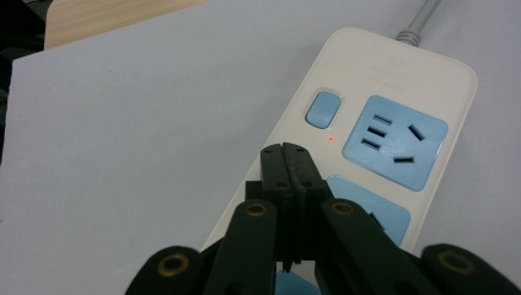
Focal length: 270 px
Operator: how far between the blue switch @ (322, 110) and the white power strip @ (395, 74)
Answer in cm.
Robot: 4
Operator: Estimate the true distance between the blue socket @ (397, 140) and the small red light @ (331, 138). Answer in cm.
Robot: 3
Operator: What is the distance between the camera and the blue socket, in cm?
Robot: 11
